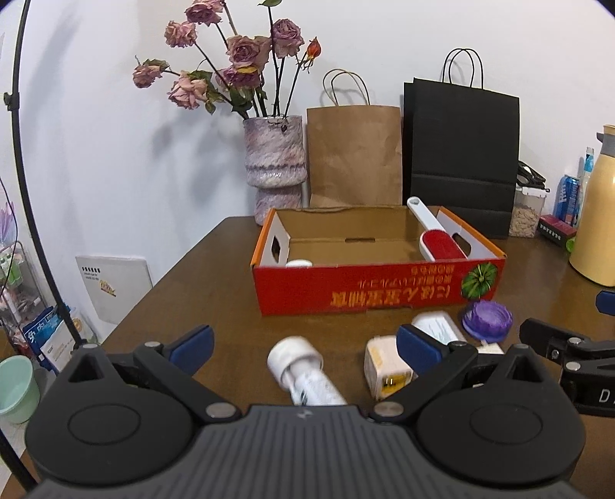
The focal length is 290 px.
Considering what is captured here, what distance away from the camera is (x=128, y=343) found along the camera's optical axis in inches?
11.56

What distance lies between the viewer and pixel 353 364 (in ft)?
0.89

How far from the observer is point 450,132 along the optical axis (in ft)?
1.59

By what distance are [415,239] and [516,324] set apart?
28.2 cm

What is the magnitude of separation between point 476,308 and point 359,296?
14.8cm

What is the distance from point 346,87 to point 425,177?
0.28 metres

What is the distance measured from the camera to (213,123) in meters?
0.64

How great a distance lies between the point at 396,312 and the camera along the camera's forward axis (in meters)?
0.34

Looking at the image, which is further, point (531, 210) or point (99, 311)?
point (99, 311)

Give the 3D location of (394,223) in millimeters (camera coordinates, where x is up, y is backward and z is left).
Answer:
(63, -529, -170)

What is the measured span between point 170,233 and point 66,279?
75.6cm

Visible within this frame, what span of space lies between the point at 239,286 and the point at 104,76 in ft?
2.69

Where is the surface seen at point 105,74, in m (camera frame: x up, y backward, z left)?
(0.563, -0.588, 0.620)

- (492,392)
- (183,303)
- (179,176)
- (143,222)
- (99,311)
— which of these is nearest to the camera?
(492,392)

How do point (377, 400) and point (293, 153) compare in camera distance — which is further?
point (293, 153)

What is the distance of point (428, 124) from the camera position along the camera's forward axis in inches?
19.17

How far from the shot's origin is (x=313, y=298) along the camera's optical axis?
0.33 meters

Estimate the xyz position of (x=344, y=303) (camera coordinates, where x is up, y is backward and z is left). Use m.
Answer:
(-0.056, -0.337, -0.046)

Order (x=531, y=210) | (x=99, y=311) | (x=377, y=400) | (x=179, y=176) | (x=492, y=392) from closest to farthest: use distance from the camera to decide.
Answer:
(x=492, y=392) → (x=377, y=400) → (x=531, y=210) → (x=179, y=176) → (x=99, y=311)

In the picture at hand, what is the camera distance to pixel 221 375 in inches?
10.25

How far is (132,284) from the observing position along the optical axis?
0.91 m

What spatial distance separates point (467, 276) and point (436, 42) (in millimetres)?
558

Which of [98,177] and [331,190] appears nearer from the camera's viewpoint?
[331,190]
